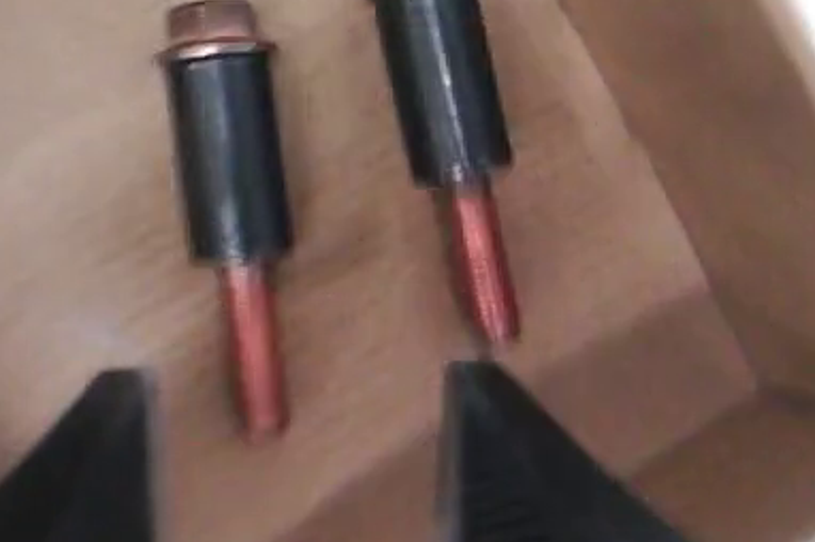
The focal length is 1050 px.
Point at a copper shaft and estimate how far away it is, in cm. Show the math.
Position in the image: (244, 284)
Edges: (242, 264), (266, 440)
Apparent span = sqrt((266 - 242)^2 + (440 - 264)^2) = 178 px
Real span: about 3.2 cm
Depth = focal length * real span / apparent span = 1050 * 3.2 / 178 = 18.9 cm
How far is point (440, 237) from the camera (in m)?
0.214
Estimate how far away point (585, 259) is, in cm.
22.0
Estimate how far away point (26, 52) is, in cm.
20.1
